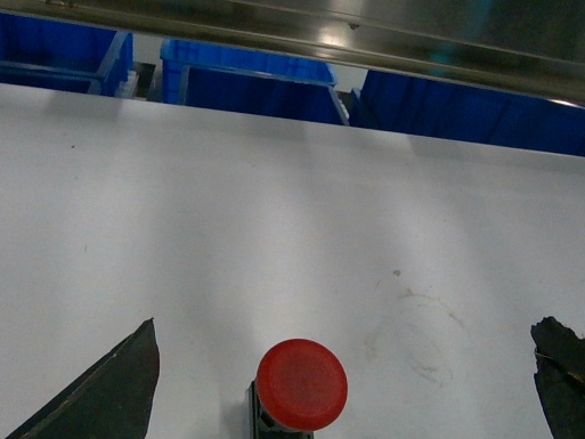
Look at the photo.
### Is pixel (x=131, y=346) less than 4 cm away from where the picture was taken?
No

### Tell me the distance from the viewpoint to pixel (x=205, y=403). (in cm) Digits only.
24.3

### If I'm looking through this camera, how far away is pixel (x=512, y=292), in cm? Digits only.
34.8

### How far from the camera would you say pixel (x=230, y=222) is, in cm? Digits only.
33.7

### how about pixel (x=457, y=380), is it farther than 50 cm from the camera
No

